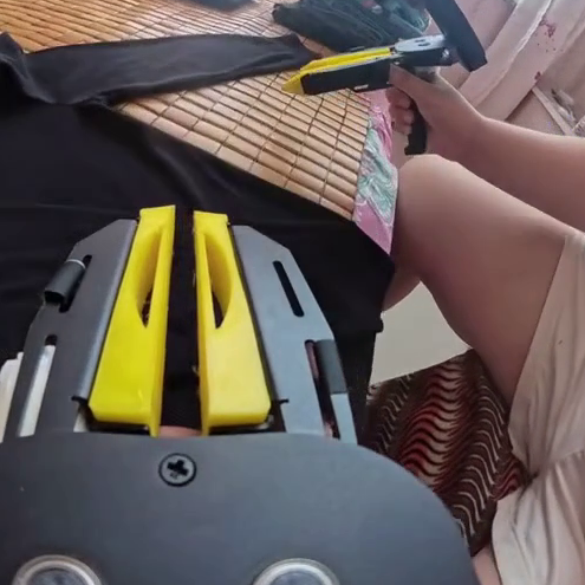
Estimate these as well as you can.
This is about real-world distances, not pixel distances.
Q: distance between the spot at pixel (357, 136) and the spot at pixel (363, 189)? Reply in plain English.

The distance separating the spot at pixel (357, 136) and the spot at pixel (363, 189) is roughly 4.3 in.

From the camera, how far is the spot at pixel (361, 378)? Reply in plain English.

In camera coordinates, the spot at pixel (361, 378) has a depth of 11.4 in.

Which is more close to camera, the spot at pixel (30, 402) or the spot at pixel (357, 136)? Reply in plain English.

Between the spot at pixel (30, 402) and the spot at pixel (357, 136), the one that comes first in depth is the spot at pixel (30, 402).

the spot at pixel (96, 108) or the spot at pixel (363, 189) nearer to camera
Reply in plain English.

Measured from the camera, the closer of the spot at pixel (96, 108) and the spot at pixel (363, 189) is the spot at pixel (96, 108).

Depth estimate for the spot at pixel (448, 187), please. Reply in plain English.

Relative to the camera, the spot at pixel (448, 187) sits at a depth of 15.2 in.

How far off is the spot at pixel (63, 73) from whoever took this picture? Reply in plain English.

The spot at pixel (63, 73) appears at a camera distance of 10.8 in.

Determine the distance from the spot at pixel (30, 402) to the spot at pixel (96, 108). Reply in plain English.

Between the spot at pixel (30, 402) and the spot at pixel (96, 108), the distance is 13.2 in.

